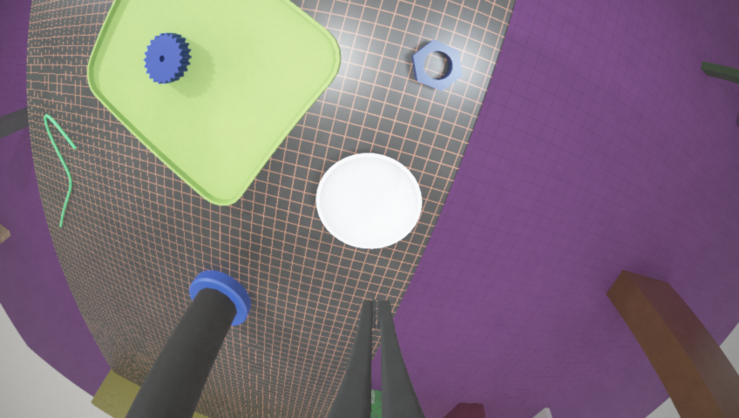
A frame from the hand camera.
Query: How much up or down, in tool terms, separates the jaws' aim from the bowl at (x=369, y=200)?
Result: Seen from the wrist camera, the bowl sits off the gripper axis vertically, at 1.1 inches up.
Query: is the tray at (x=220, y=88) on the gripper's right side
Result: No
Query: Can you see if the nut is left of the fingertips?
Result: No
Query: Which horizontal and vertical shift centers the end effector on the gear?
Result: To point right at the gear, I need to shift 7.9 inches left and 7.2 inches up.
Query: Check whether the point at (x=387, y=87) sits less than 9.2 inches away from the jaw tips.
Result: Yes
